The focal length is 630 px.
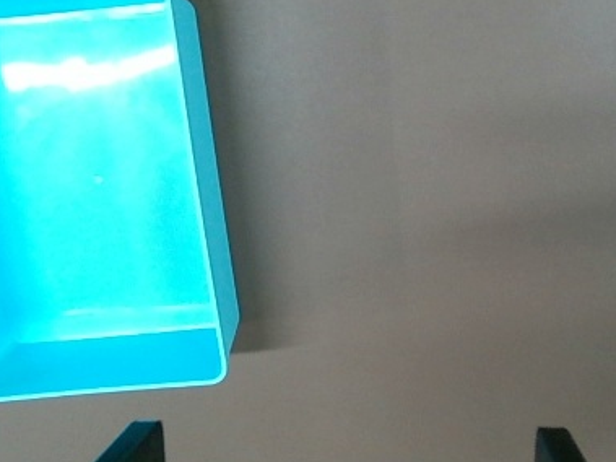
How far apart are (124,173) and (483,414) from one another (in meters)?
0.417

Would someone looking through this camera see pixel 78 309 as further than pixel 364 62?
Yes

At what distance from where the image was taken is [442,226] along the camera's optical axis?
57.9 cm

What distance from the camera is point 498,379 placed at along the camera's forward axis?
0.609m

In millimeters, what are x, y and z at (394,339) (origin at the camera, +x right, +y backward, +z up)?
(85, -610, -105)

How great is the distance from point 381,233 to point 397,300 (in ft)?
0.222

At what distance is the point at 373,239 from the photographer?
589 mm

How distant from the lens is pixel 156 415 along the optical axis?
2.153ft

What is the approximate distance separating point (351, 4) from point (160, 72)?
179mm

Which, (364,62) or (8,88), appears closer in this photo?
(364,62)

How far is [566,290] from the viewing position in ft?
1.905

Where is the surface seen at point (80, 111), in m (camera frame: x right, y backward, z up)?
(-0.200, -0.589, 0.107)

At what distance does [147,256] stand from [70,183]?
95mm

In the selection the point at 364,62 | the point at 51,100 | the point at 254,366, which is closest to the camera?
the point at 364,62

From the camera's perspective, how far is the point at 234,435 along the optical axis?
25.69 inches

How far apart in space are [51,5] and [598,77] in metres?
0.467

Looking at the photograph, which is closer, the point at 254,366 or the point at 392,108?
the point at 392,108

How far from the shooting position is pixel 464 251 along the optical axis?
22.92 inches

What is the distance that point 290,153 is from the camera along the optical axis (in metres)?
0.579

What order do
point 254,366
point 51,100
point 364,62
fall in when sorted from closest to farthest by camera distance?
1. point 364,62
2. point 51,100
3. point 254,366

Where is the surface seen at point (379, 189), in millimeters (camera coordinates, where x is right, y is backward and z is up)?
(67, -578, 38)

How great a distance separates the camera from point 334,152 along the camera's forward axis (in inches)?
22.60

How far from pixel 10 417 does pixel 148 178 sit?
0.289 meters
